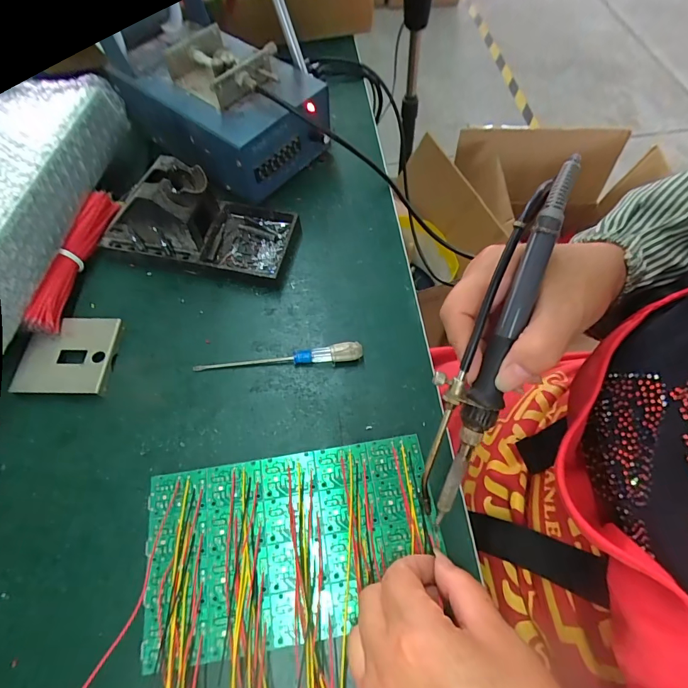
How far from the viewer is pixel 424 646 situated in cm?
16.0

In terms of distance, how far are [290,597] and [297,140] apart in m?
0.36

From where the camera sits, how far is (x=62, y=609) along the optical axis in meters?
0.24

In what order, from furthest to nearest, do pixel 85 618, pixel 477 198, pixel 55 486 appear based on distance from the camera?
pixel 477 198 > pixel 55 486 > pixel 85 618

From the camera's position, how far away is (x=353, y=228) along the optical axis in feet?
1.25

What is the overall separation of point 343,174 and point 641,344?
307 millimetres

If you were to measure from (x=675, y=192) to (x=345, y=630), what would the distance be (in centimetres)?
31.9

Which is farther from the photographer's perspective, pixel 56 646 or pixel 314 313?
pixel 314 313

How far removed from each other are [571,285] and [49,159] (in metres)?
0.38

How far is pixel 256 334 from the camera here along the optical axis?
32.3 cm

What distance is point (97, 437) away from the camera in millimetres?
287

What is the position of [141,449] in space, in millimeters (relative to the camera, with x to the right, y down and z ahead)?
(-142, 74, 282)

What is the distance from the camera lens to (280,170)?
1.243 feet

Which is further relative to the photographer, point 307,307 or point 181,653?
point 307,307

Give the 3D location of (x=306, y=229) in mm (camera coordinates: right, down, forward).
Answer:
(-35, -107, 376)

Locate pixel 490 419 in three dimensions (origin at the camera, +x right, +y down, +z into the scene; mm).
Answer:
(79, 41, 218)

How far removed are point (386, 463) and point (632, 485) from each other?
13.1 centimetres

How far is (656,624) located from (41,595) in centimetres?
31.9

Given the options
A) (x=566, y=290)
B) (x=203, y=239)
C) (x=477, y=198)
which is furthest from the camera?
(x=477, y=198)

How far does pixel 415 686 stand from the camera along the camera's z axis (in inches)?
6.13

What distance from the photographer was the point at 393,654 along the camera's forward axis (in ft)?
0.54

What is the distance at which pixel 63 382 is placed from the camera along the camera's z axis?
11.56 inches

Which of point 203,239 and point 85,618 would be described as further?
point 203,239
